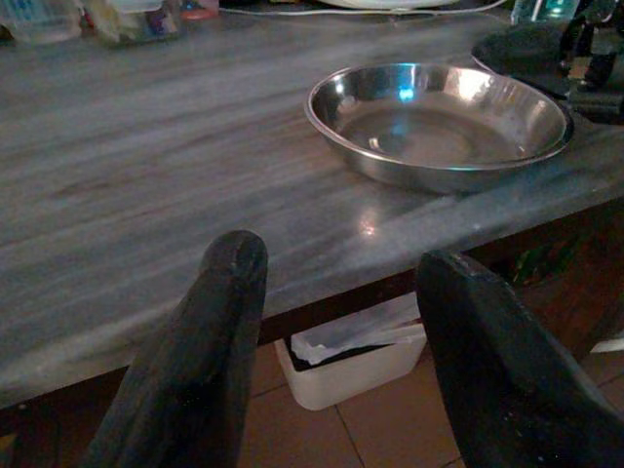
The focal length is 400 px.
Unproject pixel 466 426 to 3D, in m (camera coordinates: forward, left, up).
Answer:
(0.073, -0.028, -0.036)

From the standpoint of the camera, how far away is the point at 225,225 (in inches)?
7.55

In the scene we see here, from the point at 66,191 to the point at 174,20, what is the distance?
0.319 metres

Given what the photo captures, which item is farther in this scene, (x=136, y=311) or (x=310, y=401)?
(x=310, y=401)

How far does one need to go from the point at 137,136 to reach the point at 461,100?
0.224m

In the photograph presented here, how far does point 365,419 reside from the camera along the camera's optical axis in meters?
0.808

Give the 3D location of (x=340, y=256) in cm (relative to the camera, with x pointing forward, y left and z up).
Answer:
(17.6, -1.1, -1.0)

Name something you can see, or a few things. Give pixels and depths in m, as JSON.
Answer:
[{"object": "plate", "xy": [439, 122], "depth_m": 0.262}]

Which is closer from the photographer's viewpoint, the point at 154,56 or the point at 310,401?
the point at 154,56

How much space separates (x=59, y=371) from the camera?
0.143m

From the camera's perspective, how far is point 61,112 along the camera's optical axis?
0.974 feet

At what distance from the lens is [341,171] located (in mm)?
225

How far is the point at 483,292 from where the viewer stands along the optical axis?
0.075 m

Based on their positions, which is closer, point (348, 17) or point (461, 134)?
point (461, 134)

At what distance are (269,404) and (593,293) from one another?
63.0 cm

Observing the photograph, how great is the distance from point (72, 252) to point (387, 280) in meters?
0.145

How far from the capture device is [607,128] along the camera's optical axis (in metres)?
0.249

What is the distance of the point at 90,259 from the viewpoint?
17.7cm
